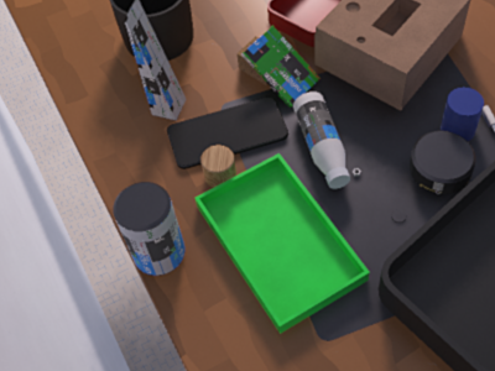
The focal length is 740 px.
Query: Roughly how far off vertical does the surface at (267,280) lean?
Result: 90°.
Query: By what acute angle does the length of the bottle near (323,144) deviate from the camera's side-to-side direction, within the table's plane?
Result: 75°.
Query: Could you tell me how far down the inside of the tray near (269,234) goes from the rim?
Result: 2 cm.
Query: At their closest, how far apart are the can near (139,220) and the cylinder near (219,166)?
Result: 8 cm.
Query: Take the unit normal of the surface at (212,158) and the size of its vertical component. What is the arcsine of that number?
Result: 90°.
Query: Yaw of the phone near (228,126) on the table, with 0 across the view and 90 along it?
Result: 17°.
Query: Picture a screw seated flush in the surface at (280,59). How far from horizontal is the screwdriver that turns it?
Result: 58°.
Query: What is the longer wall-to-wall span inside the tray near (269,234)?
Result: 20 cm.
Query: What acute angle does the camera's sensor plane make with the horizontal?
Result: 33°.
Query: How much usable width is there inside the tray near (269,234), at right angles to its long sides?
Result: 12 cm.
